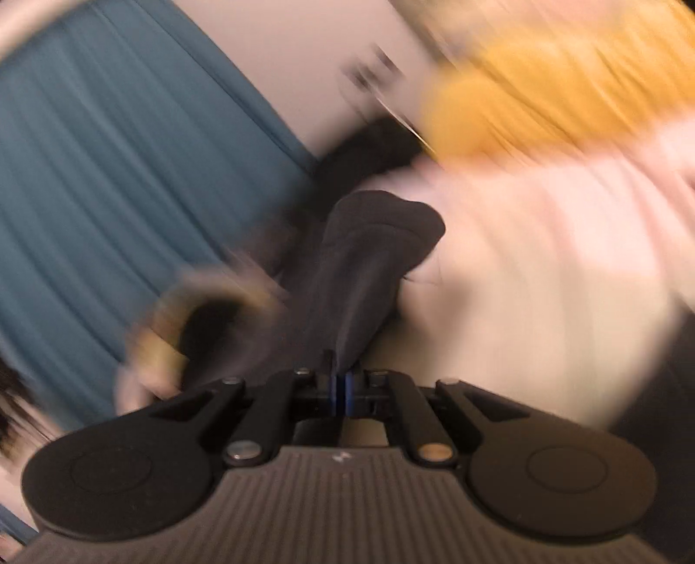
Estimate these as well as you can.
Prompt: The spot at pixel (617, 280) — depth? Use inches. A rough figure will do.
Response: 6 in or so.

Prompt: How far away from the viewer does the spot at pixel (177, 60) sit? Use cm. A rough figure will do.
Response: Its depth is about 114 cm.

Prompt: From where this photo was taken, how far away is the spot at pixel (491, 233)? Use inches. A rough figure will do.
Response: Close to 11 in.

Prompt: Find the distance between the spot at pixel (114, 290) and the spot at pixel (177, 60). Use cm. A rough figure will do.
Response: I get 112 cm.

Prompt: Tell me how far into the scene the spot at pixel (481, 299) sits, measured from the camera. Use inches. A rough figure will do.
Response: Its depth is about 9 in.

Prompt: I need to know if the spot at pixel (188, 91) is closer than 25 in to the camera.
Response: no

